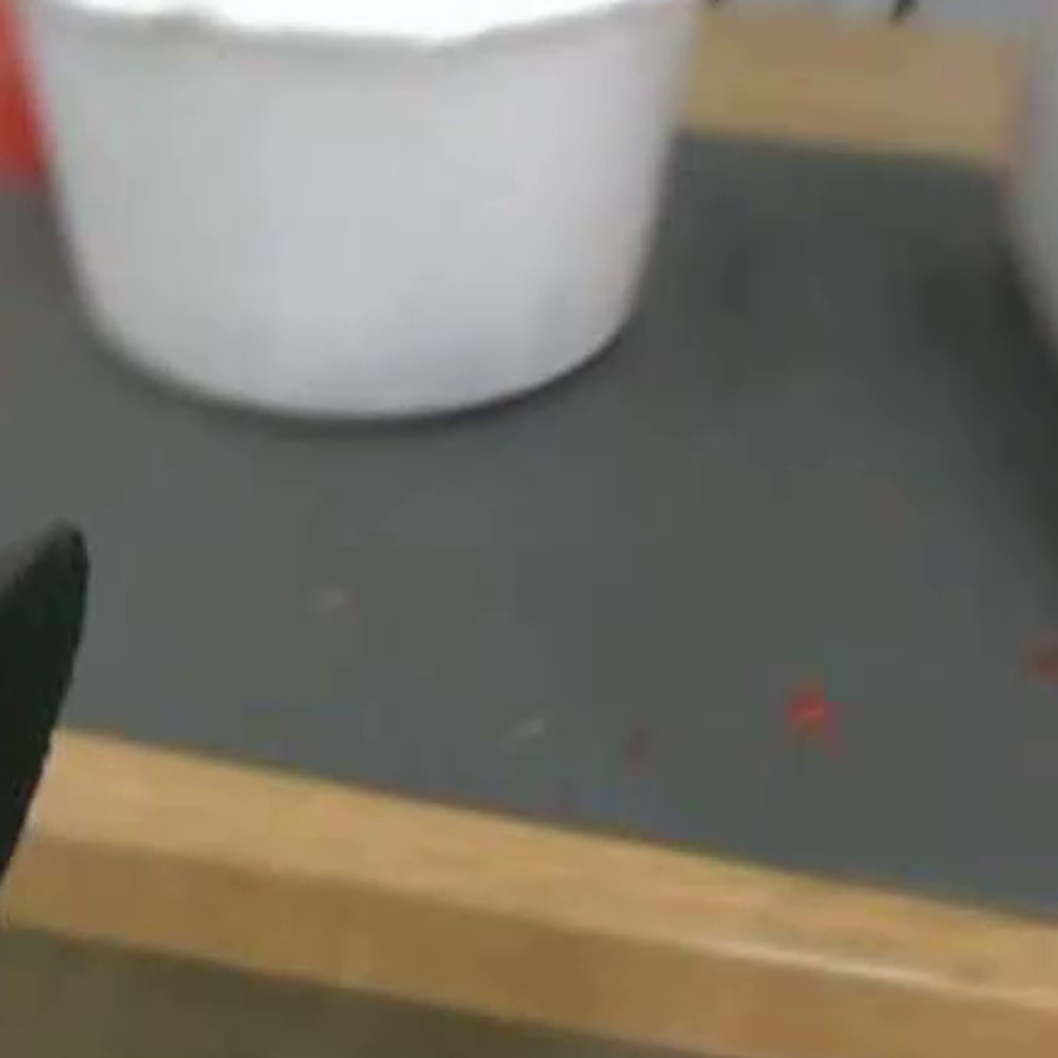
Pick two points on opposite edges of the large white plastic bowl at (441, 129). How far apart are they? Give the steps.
Real span ≈ 18.0 cm
Edge pixels: (47, 129), (670, 129)
Span in pixels = 670 - 47 = 623 px
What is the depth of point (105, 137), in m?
0.31
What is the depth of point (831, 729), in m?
0.26
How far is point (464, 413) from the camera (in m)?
0.35
